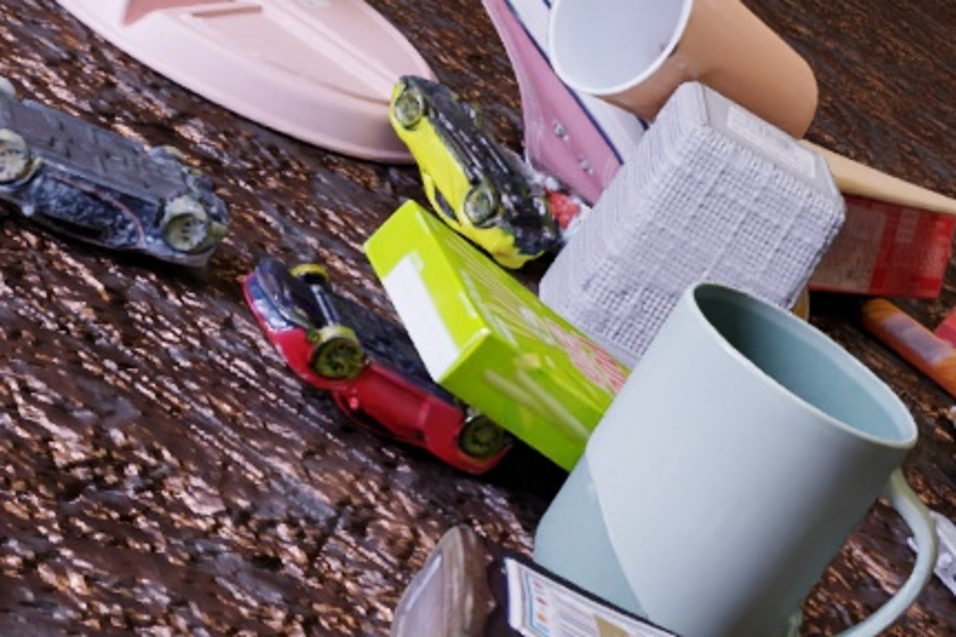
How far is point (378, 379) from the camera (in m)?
0.653
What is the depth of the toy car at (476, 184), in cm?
90.8
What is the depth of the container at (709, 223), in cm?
86.2
